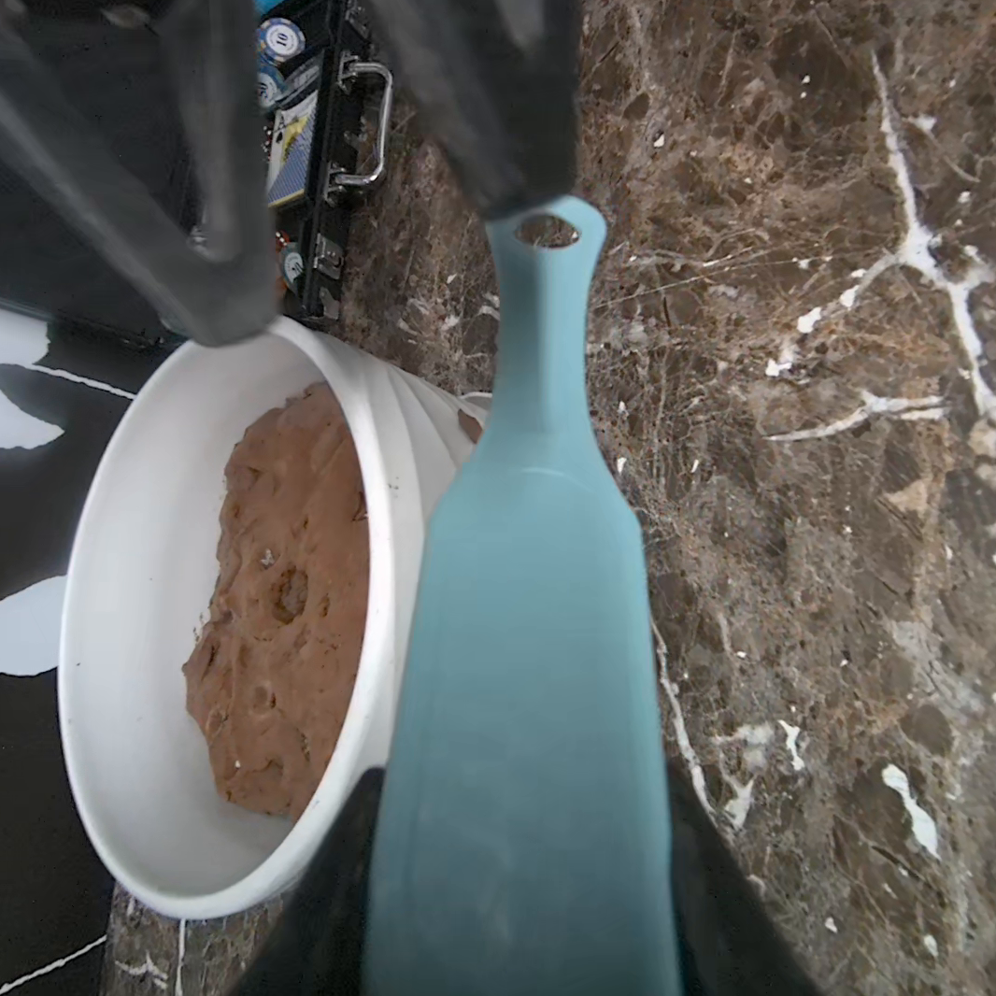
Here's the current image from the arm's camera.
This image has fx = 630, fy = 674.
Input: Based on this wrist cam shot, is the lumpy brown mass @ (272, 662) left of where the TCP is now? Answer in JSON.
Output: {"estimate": true}
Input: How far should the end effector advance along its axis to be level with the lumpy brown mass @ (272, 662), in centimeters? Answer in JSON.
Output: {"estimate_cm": 14.2}
